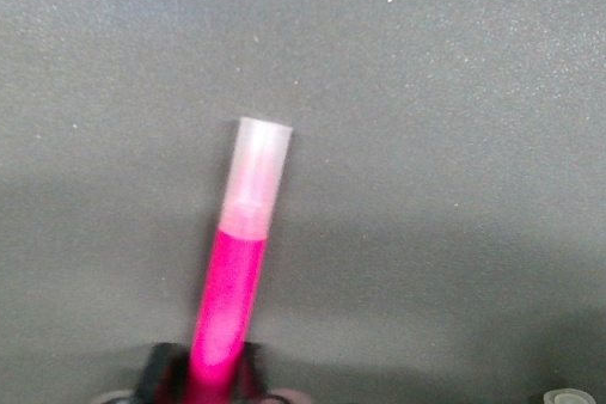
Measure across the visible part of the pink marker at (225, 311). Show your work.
Actual size ≈ 1.5 cm
Edges: (201, 306), (249, 316)
Size in the image = √((249 − 201)² + (316 − 306)²) = 49 px
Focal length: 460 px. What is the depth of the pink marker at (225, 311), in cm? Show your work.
Depth = focal length × actual size / size in the image = 460 × 1.5 / 49 = 14.1 cm
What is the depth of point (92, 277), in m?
0.153
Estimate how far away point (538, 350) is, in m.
0.162
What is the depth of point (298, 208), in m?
0.150
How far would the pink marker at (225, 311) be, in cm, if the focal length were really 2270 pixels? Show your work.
Depth = focal length × actual size / size in the image = 2270 × 1.5 / 49 = 69.5 cm
